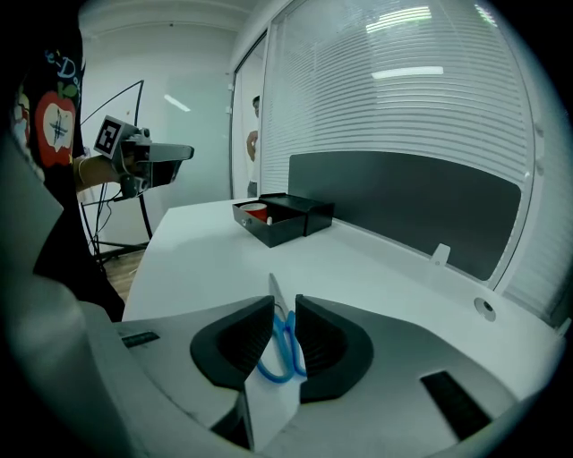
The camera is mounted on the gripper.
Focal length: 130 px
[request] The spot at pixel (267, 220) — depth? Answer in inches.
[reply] ~17.1 inches
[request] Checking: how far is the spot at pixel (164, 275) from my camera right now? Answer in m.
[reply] ~0.189 meters
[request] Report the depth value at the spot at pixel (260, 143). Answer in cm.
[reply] ~83.6 centimeters
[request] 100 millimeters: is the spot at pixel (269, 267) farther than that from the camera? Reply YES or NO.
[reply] YES
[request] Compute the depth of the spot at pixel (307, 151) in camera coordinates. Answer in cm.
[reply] ~56.6 centimeters
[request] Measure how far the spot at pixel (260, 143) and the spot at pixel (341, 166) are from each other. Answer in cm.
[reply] ~67.3 centimeters
